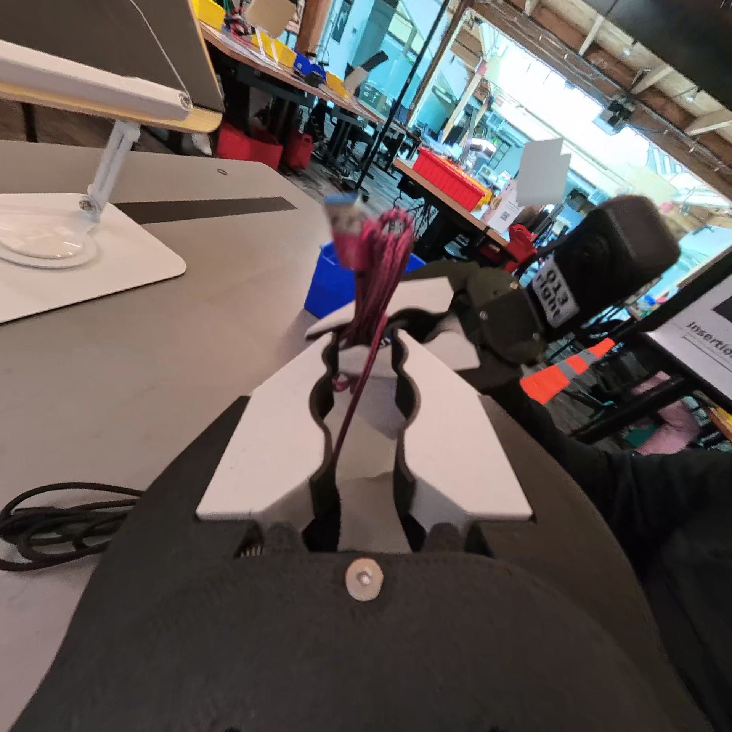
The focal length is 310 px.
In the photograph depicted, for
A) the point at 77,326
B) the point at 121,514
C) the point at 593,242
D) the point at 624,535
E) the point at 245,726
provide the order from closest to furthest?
the point at 245,726, the point at 593,242, the point at 121,514, the point at 77,326, the point at 624,535

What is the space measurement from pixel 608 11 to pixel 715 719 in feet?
15.59

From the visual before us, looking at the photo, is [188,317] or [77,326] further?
[188,317]

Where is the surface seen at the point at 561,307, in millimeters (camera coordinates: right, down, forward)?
(122, -37, 192)

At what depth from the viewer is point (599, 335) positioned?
383.3 cm

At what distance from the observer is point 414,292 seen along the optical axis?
195 millimetres

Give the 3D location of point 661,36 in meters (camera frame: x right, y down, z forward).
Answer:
(2.638, -2.941, 2.743)

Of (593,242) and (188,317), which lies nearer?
(593,242)

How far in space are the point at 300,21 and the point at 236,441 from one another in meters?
5.05

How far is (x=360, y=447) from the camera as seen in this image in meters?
0.35

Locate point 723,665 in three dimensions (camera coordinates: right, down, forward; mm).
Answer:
(252, 211, 216)

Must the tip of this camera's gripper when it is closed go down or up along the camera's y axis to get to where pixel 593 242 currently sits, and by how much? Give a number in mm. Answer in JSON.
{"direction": "up", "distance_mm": 48}

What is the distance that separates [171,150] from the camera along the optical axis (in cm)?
213.1

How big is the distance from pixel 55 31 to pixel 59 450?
29.4cm

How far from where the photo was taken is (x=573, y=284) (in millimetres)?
177

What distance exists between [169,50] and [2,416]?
34.7cm

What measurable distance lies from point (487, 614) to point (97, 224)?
50.7cm

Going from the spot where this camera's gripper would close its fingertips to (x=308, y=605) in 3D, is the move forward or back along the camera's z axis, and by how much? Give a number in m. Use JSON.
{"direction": "back", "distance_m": 0.106}

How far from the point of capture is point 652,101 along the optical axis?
4.89 m

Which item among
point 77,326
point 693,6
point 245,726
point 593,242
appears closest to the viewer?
point 245,726

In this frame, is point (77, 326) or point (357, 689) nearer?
point (357, 689)

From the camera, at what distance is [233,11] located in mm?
2090

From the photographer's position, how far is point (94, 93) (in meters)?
0.23

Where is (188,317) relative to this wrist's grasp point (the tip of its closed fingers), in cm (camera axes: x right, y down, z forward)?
(-20.1, -3.9, 19.7)

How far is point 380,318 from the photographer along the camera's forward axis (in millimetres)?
145

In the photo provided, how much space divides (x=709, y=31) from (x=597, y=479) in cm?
454.0

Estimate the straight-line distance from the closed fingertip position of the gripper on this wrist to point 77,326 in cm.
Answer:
29.3
